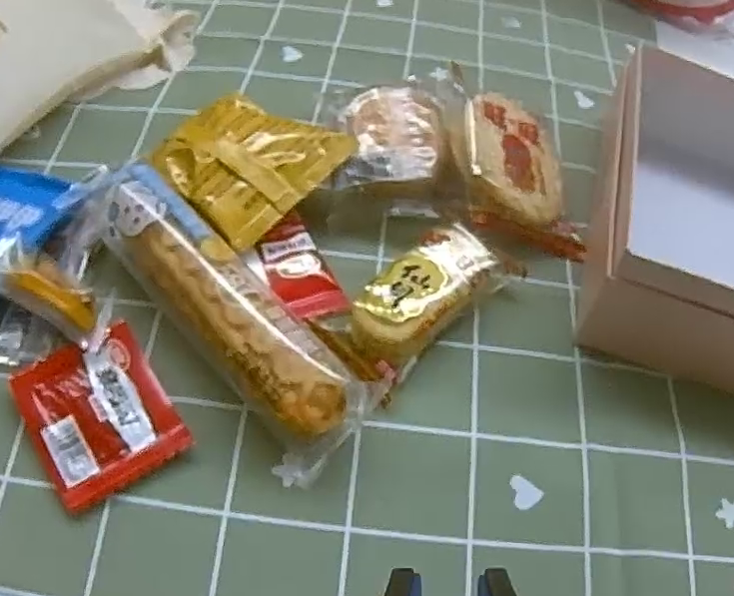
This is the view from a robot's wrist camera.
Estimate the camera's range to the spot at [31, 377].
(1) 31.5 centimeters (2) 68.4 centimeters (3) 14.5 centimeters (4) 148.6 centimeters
(1)
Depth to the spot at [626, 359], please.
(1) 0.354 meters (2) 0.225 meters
(1)
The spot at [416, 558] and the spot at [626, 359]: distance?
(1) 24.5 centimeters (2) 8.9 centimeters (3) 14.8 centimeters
(3)
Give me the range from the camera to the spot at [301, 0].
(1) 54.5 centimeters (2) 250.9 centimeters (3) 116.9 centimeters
(1)
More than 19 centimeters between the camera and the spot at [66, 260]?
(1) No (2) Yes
(2)
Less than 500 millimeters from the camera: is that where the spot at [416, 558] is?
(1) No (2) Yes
(2)
